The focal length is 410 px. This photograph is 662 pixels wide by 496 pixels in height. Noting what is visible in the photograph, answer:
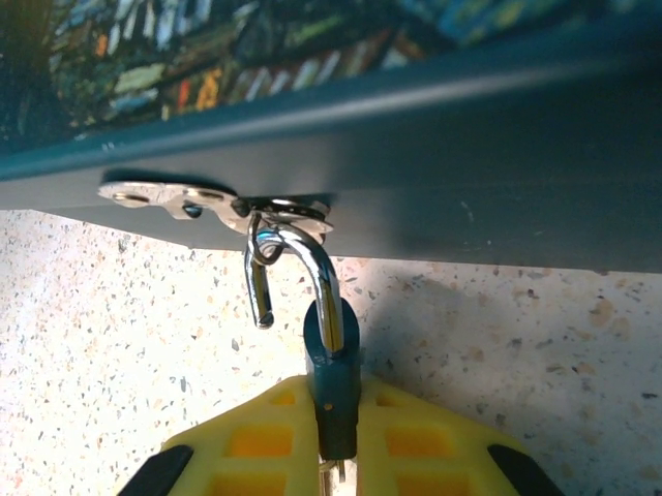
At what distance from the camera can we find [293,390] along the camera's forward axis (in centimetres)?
8.5

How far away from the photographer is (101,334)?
6.65 inches

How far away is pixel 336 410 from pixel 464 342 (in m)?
0.033

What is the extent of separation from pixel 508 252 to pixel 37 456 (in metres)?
0.212

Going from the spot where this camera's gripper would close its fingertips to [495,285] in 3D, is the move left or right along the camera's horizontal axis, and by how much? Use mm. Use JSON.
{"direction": "right", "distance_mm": 35}

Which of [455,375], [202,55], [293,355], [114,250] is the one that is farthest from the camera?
[114,250]

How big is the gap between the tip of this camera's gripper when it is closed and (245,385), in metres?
0.041

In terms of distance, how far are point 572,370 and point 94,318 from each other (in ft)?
0.586

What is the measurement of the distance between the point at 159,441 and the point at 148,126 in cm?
13.1

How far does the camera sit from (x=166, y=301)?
0.151 m

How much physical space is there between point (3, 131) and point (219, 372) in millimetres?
90

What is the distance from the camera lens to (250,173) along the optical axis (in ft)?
0.138

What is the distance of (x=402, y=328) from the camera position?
0.100 meters

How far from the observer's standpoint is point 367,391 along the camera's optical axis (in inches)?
3.30

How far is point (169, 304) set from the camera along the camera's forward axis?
14.9cm

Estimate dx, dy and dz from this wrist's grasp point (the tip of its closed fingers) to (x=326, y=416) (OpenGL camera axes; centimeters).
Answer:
(-0.3, 0.2, 1.4)

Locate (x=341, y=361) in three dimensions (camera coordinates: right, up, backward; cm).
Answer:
(0.2, -2.0, -7.4)

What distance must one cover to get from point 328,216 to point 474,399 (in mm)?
53

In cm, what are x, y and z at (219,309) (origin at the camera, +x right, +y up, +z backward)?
(-3.8, -1.9, -13.5)

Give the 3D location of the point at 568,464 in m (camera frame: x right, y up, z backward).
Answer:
(0.045, -0.041, -0.077)

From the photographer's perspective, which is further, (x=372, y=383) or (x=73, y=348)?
(x=73, y=348)

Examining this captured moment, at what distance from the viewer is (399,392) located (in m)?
0.083

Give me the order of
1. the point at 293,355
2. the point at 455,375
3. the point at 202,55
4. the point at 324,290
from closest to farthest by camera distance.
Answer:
the point at 202,55
the point at 324,290
the point at 455,375
the point at 293,355

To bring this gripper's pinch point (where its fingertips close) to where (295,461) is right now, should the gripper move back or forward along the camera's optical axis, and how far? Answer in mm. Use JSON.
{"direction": "back", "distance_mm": 33}

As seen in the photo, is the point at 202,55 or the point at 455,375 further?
the point at 455,375

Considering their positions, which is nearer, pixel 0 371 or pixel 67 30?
pixel 67 30

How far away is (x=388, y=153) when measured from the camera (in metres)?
0.033
